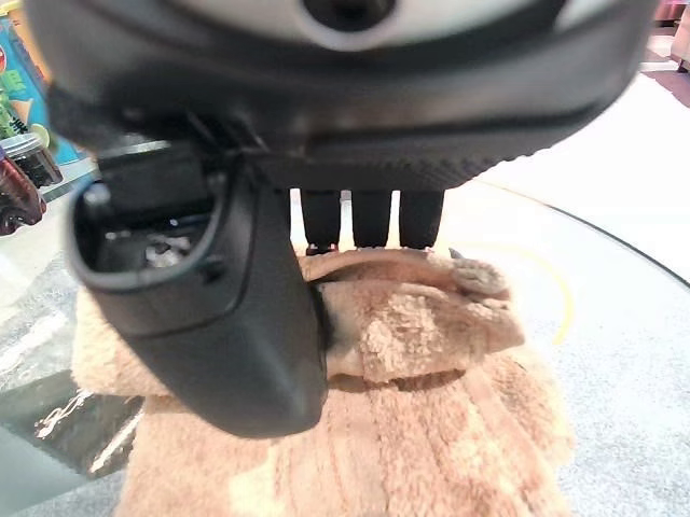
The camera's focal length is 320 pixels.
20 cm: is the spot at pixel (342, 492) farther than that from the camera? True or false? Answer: false
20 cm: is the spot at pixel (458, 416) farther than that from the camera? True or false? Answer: false
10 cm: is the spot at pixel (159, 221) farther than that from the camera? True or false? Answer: false
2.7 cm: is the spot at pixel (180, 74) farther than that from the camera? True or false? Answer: true
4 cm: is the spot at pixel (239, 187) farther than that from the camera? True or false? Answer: true
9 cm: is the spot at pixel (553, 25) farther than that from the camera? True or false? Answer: false
